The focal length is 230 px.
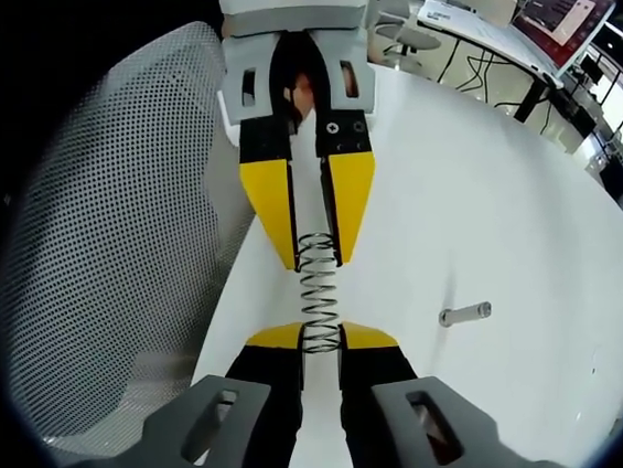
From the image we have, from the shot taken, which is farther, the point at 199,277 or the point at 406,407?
the point at 199,277

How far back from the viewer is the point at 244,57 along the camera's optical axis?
3.58 inches

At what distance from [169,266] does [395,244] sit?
198 millimetres

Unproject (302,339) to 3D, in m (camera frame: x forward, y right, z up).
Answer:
(0.095, -0.004, -0.046)

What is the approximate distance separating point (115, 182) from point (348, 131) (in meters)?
0.15

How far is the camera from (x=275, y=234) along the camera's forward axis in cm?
11.0

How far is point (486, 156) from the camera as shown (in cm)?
25.5

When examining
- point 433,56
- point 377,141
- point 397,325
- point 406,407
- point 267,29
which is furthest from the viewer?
point 433,56

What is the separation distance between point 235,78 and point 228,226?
0.491 ft

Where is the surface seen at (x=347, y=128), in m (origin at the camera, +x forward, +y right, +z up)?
(0.104, 0.017, 0.051)

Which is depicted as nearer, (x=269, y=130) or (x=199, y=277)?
(x=269, y=130)

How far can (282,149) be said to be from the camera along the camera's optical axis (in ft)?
0.34

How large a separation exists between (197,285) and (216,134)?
0.14 metres

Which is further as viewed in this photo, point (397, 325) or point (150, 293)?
point (397, 325)

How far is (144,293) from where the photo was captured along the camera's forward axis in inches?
5.72

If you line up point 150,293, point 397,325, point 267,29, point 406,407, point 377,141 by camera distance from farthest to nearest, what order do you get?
point 377,141, point 397,325, point 150,293, point 267,29, point 406,407

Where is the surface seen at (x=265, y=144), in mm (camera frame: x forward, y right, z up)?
(102, -22, 42)

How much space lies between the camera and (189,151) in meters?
0.17

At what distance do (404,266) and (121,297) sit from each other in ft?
0.77

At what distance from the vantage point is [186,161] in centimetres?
16.5

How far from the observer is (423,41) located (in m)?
1.25

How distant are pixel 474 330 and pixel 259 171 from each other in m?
0.22

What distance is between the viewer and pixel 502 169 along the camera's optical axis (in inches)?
9.71
